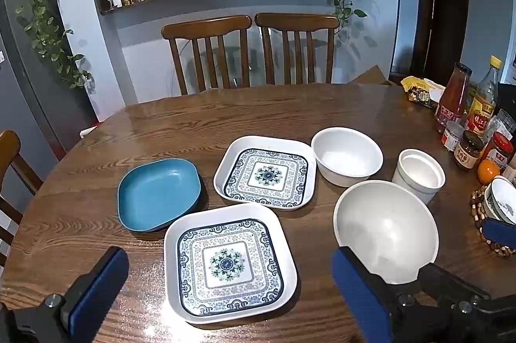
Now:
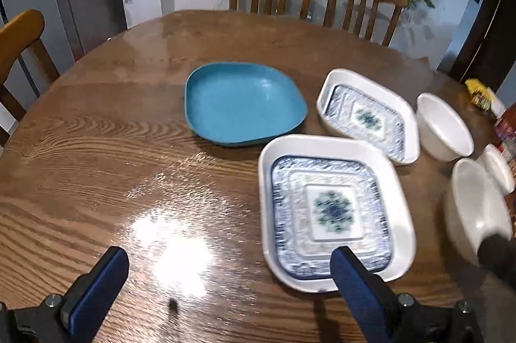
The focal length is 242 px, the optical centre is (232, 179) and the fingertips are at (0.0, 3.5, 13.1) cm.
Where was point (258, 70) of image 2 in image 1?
[169, 164]
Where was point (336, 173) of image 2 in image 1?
[230, 233]
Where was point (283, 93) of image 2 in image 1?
[188, 178]
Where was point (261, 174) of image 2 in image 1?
[165, 250]
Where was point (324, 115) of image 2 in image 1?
[224, 185]
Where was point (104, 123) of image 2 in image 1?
[74, 224]
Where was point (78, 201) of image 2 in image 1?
[65, 280]
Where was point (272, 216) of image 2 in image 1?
[178, 276]
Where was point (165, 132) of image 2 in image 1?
[112, 227]
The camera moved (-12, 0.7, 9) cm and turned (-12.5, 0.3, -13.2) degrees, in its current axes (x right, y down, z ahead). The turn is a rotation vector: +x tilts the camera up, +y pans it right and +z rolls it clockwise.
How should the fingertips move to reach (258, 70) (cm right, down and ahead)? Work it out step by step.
In image 1: (169, 164)
Lens distortion: small
With the camera's turn undone = (169, 164) rotated by (12.5, -0.3, 13.2) degrees = (176, 95)
Shift in x = 176 - 258 = -82 px
Pixels from centre = 176 - 232 = -56 px
Depth = (focal length · move right - pixels from centre · move ahead) / shift = (242 · (-12) - (-56) · 9) / (-82) = (-2904 - (-504)) / (-82) = -2400 / (-82) = 29.3 cm
Right of the camera ≈ 3.4 cm
Down from the camera ≈ -14.3 cm
From the fingertips = (right, down, depth) - fingertips = (3.4, -14.3, 29.3) - (0.0, 3.5, 13.1) = (3.4, -17.8, 16.2) cm
Is that point where the fingertips would close? no
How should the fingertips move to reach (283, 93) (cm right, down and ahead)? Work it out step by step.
In image 1: (188, 178)
Lens distortion: small
With the camera's turn undone = (188, 178) rotated by (12.5, -0.3, 13.2) degrees = (193, 114)
Shift in x = 193 - 283 = -90 px
Pixels from centre = 193 - 232 = -39 px
Depth = (focal length · move right - pixels from centre · move ahead) / shift = (242 · (-12) - (-39) · 9) / (-90) = (-2904 - (-351)) / (-90) = -2553 / (-90) = 28.4 cm
Right of the camera ≈ 6.4 cm
Down from the camera ≈ -10.7 cm
From the fingertips = (right, down, depth) - fingertips = (6.4, -10.7, 28.4) - (0.0, 3.5, 13.1) = (6.4, -14.2, 15.3) cm
Is that point where the fingertips would close? no
